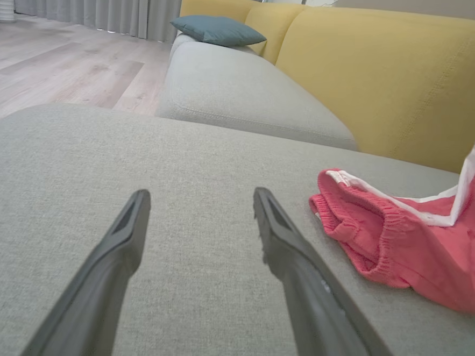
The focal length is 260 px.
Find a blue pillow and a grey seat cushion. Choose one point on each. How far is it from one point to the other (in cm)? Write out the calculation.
Blue pillow: pixel (215, 29), depth ≈ 158.2 cm
Grey seat cushion: pixel (227, 90), depth ≈ 73.5 cm
Difference in the image plane ≈ 64.1 cm
Depth difference = 158.2 - 73.5 = 84.7 cm
Straight-line distance = √(difference in the image plane² + depth difference²) = √(64.1² + 84.7²) = 106.2 cm
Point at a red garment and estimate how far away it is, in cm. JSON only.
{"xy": [411, 244], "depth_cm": 21.8}
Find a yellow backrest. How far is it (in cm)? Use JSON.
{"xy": [423, 78], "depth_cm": 60.5}
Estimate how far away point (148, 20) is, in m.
3.341
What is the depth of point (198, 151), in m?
0.371
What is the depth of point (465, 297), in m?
0.211
